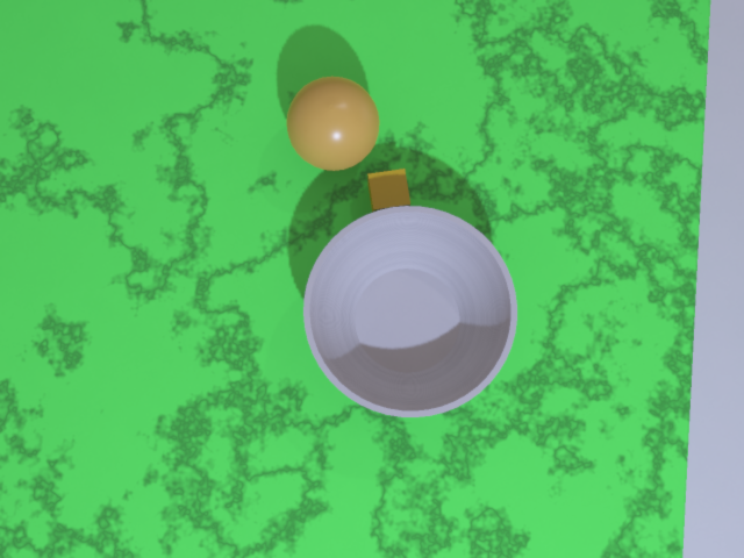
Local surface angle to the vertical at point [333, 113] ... 83°
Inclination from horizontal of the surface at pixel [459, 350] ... 51°
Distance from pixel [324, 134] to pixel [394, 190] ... 66 millimetres
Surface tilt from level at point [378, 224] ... 67°
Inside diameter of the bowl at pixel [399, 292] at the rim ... 133 millimetres
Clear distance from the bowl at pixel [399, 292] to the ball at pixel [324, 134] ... 46 millimetres
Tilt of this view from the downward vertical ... 11°
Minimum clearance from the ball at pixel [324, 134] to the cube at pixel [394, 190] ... 10 millimetres
